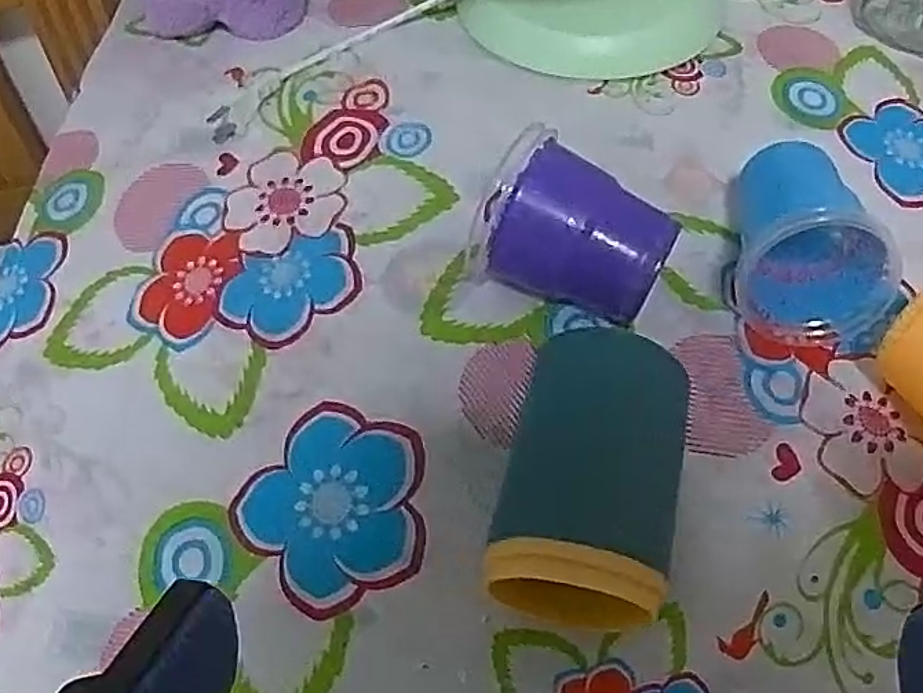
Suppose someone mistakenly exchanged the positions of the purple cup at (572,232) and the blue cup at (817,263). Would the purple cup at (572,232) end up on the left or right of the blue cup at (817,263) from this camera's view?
Right.
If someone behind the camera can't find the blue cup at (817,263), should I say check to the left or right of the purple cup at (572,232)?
Right.
